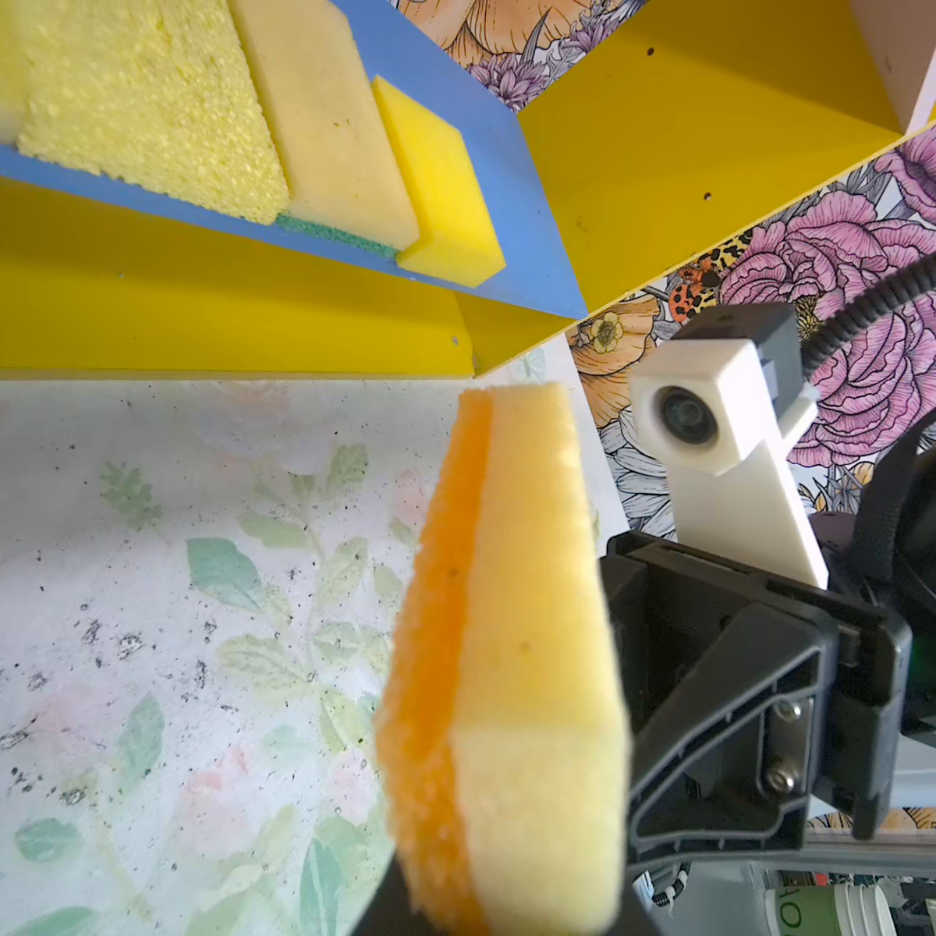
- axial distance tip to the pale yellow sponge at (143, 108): 12.2cm.
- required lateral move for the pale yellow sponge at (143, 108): Left.
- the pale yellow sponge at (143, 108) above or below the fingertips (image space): Above.
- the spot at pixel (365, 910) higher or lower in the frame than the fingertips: Lower.
